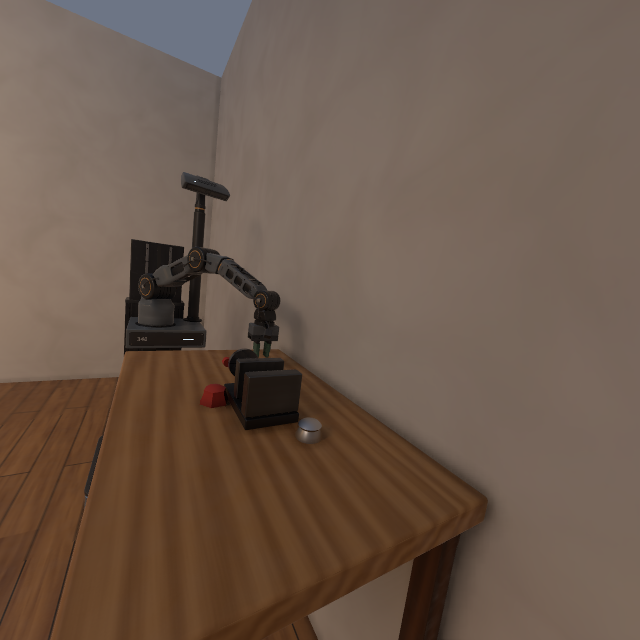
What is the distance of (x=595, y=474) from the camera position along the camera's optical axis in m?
0.402

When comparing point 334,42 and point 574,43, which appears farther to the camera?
point 334,42

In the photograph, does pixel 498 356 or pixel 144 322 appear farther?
pixel 144 322

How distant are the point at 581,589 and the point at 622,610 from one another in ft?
0.136

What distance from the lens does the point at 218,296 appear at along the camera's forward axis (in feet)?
8.520

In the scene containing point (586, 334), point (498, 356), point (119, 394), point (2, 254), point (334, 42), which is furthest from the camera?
point (2, 254)

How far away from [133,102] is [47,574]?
3267 millimetres

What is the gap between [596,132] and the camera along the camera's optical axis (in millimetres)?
414

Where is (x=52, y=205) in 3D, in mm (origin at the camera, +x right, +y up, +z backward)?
(-2216, 949, -2435)

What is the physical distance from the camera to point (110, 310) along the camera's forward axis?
9.061 feet

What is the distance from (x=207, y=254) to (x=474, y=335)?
930 millimetres

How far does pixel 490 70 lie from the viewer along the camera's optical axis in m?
0.549

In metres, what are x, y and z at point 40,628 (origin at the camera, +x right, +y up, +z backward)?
(-0.882, -0.974, -0.928)

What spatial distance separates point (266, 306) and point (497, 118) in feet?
2.426

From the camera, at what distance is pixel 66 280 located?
8.419 feet

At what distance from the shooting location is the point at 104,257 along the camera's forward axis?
2668 millimetres

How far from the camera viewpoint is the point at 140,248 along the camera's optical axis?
4.532 feet

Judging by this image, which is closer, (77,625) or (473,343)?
(77,625)

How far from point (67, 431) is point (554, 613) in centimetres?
252.8

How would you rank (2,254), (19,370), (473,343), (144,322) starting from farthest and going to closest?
(19,370) → (2,254) → (144,322) → (473,343)

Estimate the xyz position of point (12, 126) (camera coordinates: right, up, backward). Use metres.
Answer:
(-2.349, 1.478, -2.246)

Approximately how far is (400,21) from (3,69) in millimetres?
3107

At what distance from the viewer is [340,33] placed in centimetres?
100.9
